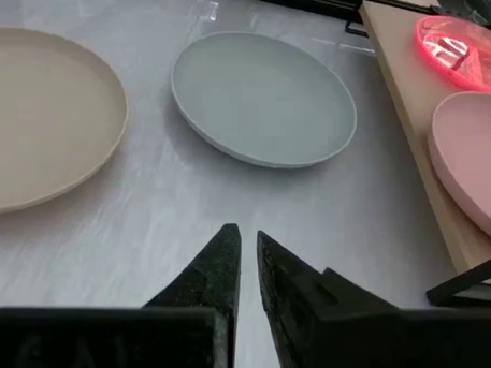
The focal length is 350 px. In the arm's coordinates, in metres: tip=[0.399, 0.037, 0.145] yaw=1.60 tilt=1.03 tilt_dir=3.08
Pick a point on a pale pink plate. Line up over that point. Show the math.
Pale pink plate: at (490, 136)
Where the gripper would land: (189, 343)
Error right in the picture ~ 0.283 m
Error up in the picture ~ 0.188 m
Picture right, in the arm's axes = (cos(yaw), sin(yaw)) = (cos(1.60), sin(1.60)) = (-0.029, 1.000)
Picture up, in the arm's axes = (-sin(yaw), cos(yaw)) = (-1.000, -0.029)
Move = error right * picture right + error up * picture up = 0.283 * (-0.029, 1.000) + 0.188 * (-1.000, -0.029) = (-0.196, 0.278) m
Goal = tip + move = (0.399, 0.037) + (-0.196, 0.278) = (0.203, 0.315) m
Length of the move = sqrt((-0.196)**2 + 0.278**2) = 0.340 m
Lined up before the move (within 0.02 m)? 0.340 >= 0.02, so no
